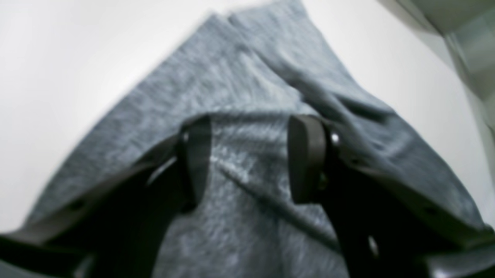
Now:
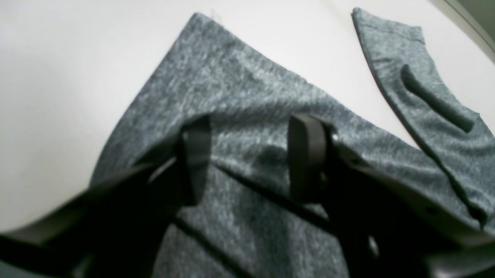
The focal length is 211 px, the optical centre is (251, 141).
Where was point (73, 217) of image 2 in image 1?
on the gripper
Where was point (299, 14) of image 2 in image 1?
out of view
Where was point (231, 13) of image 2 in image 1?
out of view
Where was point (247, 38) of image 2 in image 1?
out of view
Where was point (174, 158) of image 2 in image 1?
on the gripper
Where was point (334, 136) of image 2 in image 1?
on the gripper
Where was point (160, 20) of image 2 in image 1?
out of view
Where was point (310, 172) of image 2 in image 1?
on the gripper
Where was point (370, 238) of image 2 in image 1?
on the gripper
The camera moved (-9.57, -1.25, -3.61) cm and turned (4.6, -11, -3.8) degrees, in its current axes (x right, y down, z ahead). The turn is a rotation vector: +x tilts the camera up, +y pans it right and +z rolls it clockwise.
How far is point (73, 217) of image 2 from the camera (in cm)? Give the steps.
Match in image 1: it moves with the camera, so can't triangulate
Estimated depth ≈ 4.9 cm
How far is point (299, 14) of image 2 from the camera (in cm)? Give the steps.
Match in image 1: out of view, so can't triangulate
Estimated depth ≈ 19.1 cm
